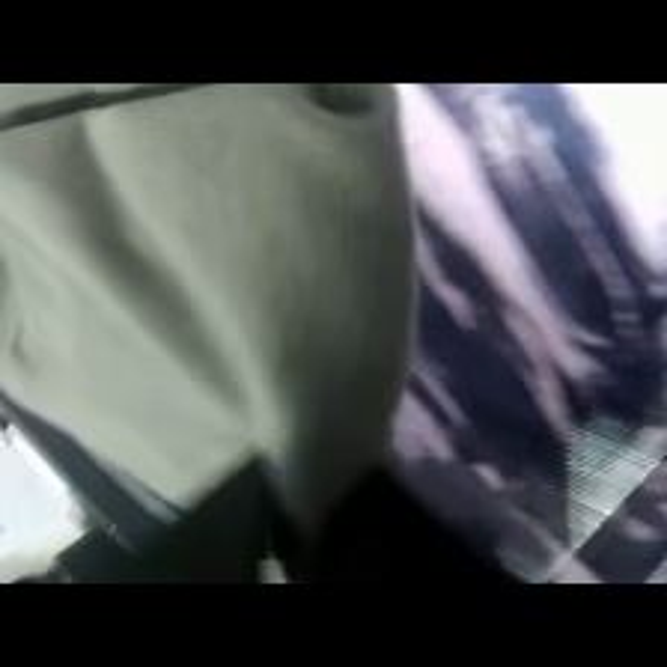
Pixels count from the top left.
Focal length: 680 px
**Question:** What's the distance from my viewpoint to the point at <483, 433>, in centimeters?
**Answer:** 17.1

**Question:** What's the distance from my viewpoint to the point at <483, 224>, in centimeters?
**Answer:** 13.5

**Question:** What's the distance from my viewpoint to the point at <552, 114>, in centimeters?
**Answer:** 11.1

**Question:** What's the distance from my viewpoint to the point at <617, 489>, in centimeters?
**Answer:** 14.4

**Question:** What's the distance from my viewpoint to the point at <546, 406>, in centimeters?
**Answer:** 14.8

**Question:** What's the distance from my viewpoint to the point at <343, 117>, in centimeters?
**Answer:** 14.8

